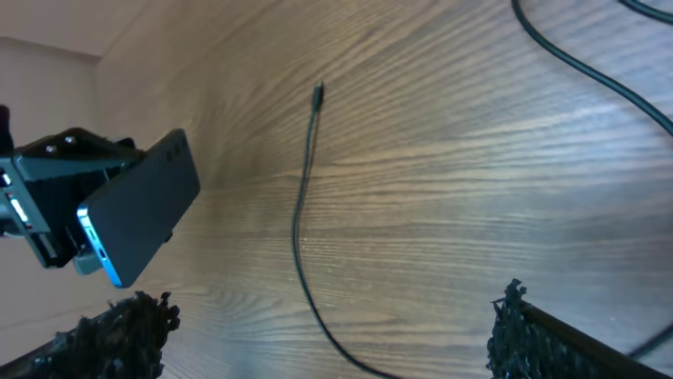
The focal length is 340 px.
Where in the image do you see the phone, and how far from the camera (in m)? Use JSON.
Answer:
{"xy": [142, 215], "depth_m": 0.274}

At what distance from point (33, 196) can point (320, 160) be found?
25.4 centimetres

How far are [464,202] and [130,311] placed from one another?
261 mm

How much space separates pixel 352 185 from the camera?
0.36 meters

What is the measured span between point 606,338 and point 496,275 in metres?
0.08

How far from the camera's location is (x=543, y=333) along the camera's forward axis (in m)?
0.07

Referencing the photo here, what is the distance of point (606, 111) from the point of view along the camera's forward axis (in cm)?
22.2

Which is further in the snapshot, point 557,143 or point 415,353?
point 415,353

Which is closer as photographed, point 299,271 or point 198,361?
point 299,271

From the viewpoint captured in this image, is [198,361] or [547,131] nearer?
[547,131]

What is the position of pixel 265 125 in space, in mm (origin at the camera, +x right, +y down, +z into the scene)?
(-89, -80, 444)

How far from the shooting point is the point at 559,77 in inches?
9.33

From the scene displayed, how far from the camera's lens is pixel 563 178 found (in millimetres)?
240

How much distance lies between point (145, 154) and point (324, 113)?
182mm

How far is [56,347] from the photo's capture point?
62 mm

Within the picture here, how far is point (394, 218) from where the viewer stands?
330 mm

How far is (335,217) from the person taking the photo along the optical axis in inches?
14.89

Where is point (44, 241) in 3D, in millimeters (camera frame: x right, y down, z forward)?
(-245, 46, 286)
